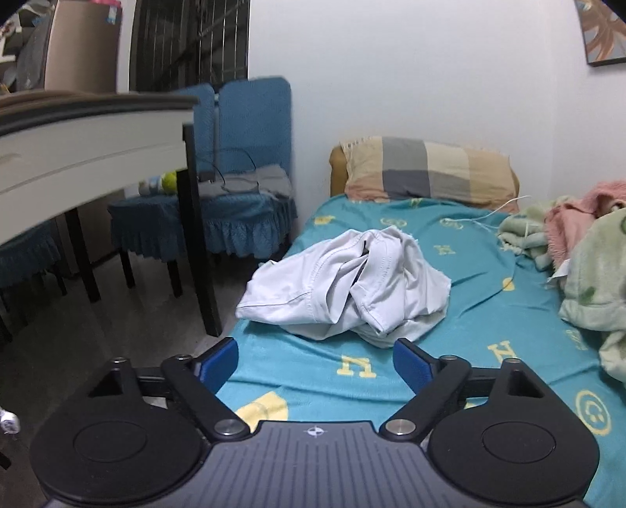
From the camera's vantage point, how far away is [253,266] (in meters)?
1.381

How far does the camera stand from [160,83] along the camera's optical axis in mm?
1270

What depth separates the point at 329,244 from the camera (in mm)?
380

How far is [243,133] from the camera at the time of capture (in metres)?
1.218

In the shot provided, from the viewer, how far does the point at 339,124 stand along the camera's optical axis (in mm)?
1187

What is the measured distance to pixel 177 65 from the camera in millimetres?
1214

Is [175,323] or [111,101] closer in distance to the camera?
[111,101]

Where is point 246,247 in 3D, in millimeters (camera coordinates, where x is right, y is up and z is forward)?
(-261, 103, 1090)

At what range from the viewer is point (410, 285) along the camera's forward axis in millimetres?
346

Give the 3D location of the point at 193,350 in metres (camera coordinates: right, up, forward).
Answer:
(-0.413, -0.258, 0.910)

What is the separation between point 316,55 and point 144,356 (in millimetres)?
1429

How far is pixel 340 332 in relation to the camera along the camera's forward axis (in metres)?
0.354

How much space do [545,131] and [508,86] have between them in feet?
0.937

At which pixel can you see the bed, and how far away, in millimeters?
[470,313], 407 millimeters

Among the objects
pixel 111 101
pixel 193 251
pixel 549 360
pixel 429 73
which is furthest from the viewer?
pixel 429 73

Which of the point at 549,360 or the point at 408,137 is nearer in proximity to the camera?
the point at 549,360

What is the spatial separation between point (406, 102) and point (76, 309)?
1.821 metres

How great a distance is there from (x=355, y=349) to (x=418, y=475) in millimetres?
314
